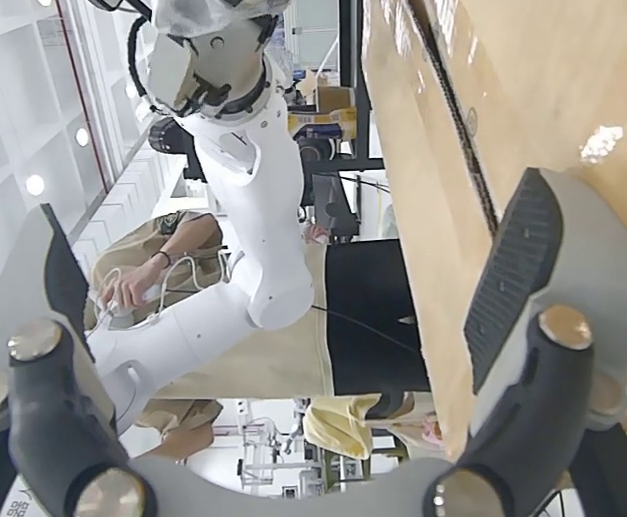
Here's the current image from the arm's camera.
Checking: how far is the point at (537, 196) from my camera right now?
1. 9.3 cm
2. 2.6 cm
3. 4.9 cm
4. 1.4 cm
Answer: 1.
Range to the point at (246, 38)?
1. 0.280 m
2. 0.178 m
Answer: 1.
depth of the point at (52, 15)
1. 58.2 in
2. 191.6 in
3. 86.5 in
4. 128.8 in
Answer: 2.
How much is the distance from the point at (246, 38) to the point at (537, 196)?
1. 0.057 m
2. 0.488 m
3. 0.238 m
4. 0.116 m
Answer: 3.
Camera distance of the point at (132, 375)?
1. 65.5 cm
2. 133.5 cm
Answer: 1.
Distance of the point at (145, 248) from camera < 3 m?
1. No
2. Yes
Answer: 2.
